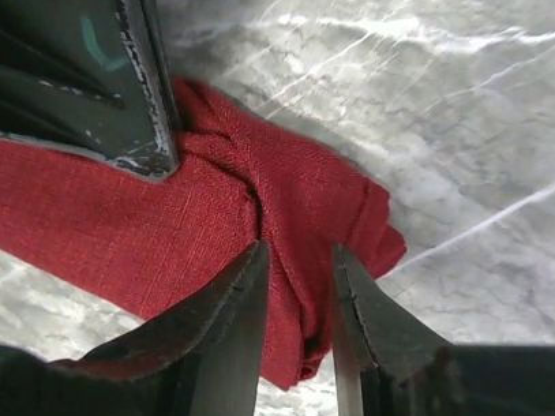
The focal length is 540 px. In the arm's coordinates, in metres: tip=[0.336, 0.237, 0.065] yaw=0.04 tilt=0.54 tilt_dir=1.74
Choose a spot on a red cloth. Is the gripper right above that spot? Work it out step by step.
Red cloth: pixel (134, 242)
Where the gripper would land: (307, 218)
Offset right in the image ≈ -0.062 m
Offset up in the image ≈ -0.013 m
Image right, in the arm's axes = (cos(yaw), sin(yaw)) = (cos(0.04), sin(0.04)) = (0.999, 0.040)
Image up, in the arm's axes = (-sin(yaw), cos(yaw)) = (-0.040, 0.999)
Move = offset right × image right + offset up × image up = -0.062 × (0.999, 0.040) + (-0.013) × (-0.040, 0.999) = (-0.061, -0.015) m
Goal = tip + move = (0.336, 0.237) + (-0.061, -0.015) = (0.275, 0.222) m
Distance to move = √((-0.061)² + (-0.015)²) = 0.063 m
Lined up (within 0.02 m)? 0.063 ≥ 0.02, so no
